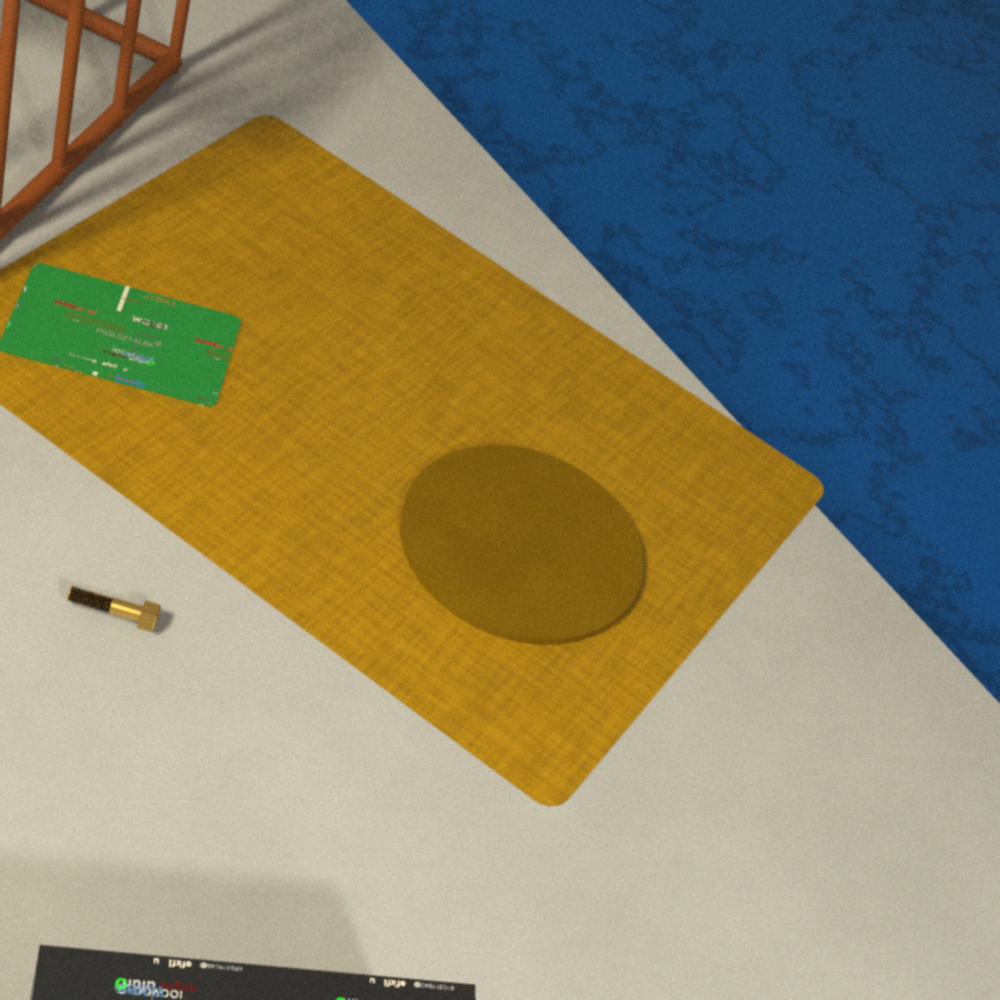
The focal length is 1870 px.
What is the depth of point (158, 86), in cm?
84.4
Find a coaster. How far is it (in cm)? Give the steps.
Location: (521, 545)
Opposite edges: (406, 495), (636, 594)
Span in pixels = sqrt((636 - 406)^2 + (594 - 495)^2) = 250 px
True span: about 9.6 cm
Distance from the camera = focal length * true span / span in pixels = 1870 * 9.6 / 250 = 71.8 cm
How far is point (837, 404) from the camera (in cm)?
204.9
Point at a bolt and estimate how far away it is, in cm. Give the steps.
Location: (118, 607)
Opposite edges: (69, 592), (157, 619)
Span in pixels = sqrt((157 - 69)^2 + (619 - 592)^2) = 92 px
True span: about 3.2 cm
Distance from the camera = focal length * true span / span in pixels = 1870 * 3.2 / 92 = 65.0 cm
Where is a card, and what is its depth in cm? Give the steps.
Location: (121, 334)
Opposite edges: (15, 305), (228, 363)
Span in pixels = sqrt((228 - 15)^2 + (363 - 305)^2) = 221 px
True span: about 8.6 cm
Distance from the camera = focal length * true span / span in pixels = 1870 * 8.6 / 221 = 72.8 cm
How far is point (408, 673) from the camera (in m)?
0.67
